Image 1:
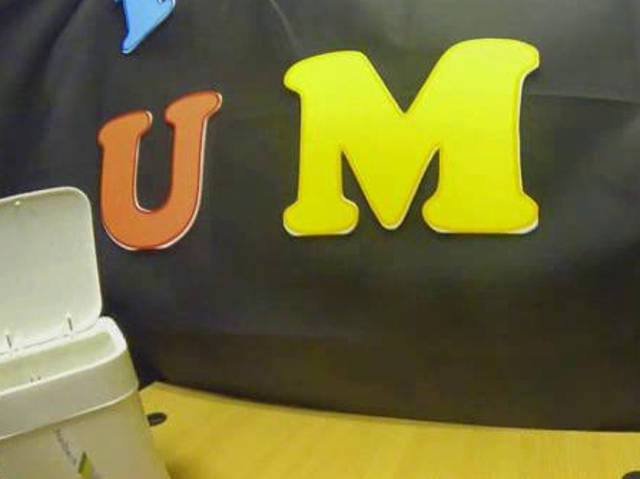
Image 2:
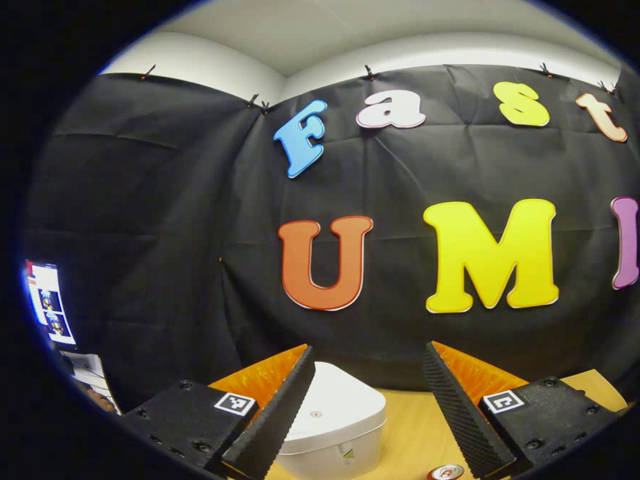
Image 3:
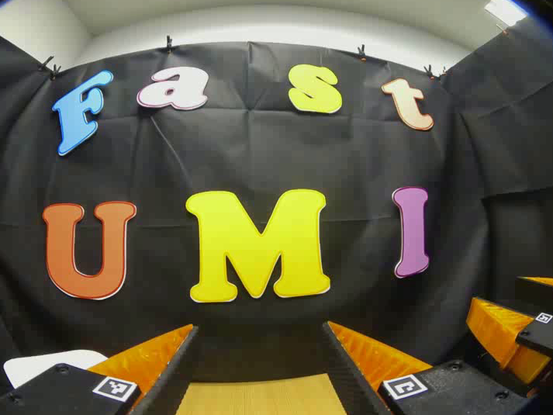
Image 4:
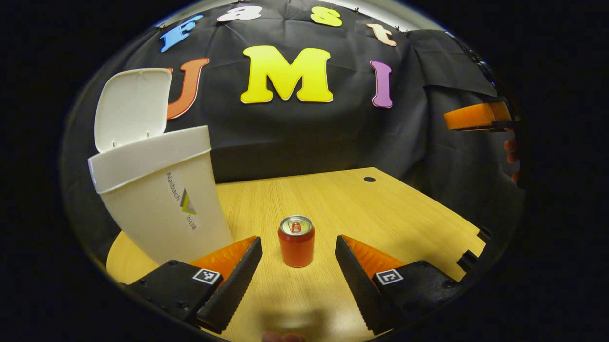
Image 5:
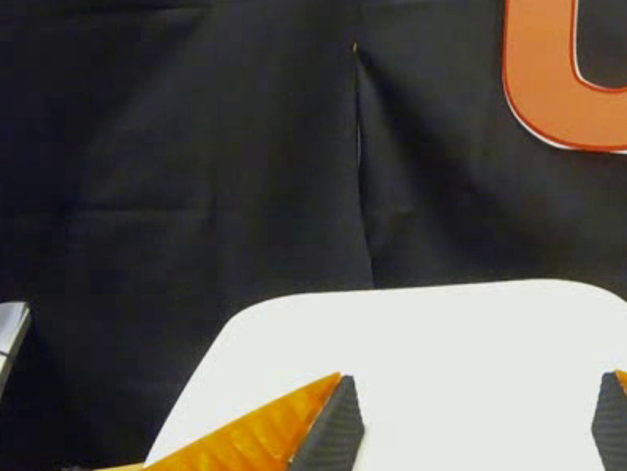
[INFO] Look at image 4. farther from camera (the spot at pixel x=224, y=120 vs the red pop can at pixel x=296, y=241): The spot at pixel x=224, y=120
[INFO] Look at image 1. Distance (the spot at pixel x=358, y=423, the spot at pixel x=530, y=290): 0.38 m
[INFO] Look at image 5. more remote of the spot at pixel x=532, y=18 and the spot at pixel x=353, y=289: The spot at pixel x=353, y=289
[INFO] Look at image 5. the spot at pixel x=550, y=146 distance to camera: 0.48 m
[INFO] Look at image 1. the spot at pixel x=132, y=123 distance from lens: 0.85 m
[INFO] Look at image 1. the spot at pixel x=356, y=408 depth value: 0.71 m
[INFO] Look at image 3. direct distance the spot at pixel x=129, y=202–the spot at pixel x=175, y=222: 0.14 m
